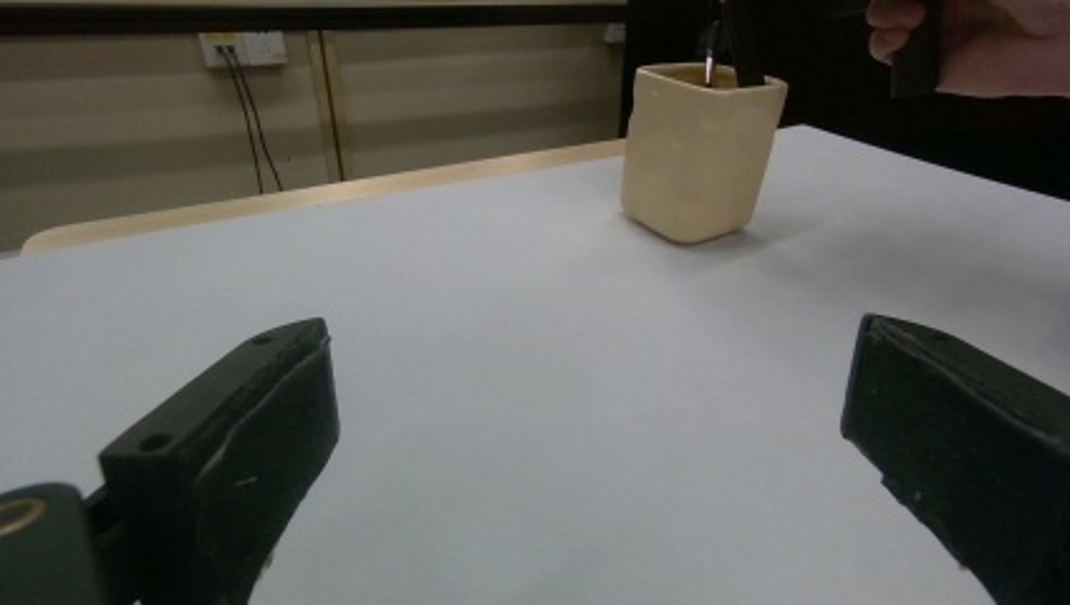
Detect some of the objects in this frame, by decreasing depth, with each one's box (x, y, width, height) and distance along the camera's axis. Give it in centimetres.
white wall socket: [199, 30, 89, 38]; 123.8 cm
beige ceramic cup: [621, 63, 166, 182]; 35.4 cm

